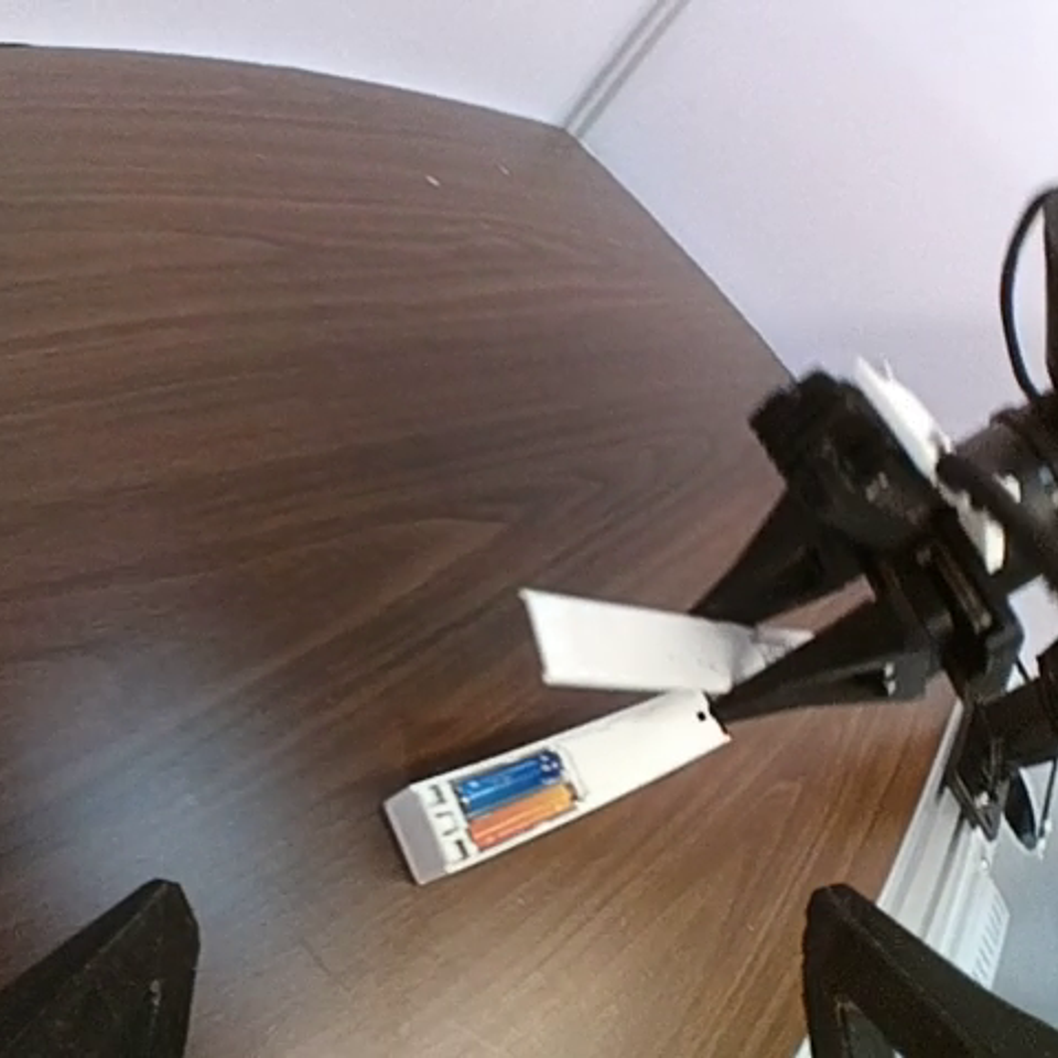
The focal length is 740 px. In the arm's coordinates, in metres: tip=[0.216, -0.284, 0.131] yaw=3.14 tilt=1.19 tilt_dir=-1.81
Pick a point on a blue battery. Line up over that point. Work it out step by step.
Blue battery: at (483, 792)
Spot straight below the gripper: (266, 987)
Error right in the image ≈ 0.055 m
Error up in the image ≈ 0.066 m
Image right, in the arm's axes = (cos(yaw), sin(yaw)) = (cos(3.14), sin(3.14)) = (-1.000, 0.002)
Image up, in the arm's axes = (-sin(yaw), cos(yaw)) = (-0.002, -1.000)
Move = error right × image right + error up × image up = 0.055 × (-1.000, 0.002) + 0.066 × (-0.002, -1.000) = (-0.055, -0.066) m
Goal = tip + move = (0.216, -0.284) + (-0.055, -0.066) = (0.161, -0.350) m
Length of the move = √((-0.055)² + (-0.066)²) = 0.086 m
Lined up before the move (within 0.02 m)? 0.086 ≥ 0.02, so no
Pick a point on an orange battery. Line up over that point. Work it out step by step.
Orange battery: at (547, 803)
Spot straight below the gripper: (266, 987)
Error right in the image ≈ 0.080 m
Error up in the image ≈ 0.067 m
Image right, in the arm's axes = (cos(yaw), sin(yaw)) = (cos(3.14), sin(3.14)) = (-1.000, 0.002)
Image up, in the arm's axes = (-sin(yaw), cos(yaw)) = (-0.002, -1.000)
Move = error right × image right + error up × image up = 0.080 × (-1.000, 0.002) + 0.067 × (-0.002, -1.000) = (-0.080, -0.067) m
Goal = tip + move = (0.216, -0.284) + (-0.080, -0.067) = (0.136, -0.351) m
Length of the move = √((-0.080)² + (-0.067)²) = 0.104 m
Lined up before the move (within 0.02 m)? 0.104 ≥ 0.02, so no
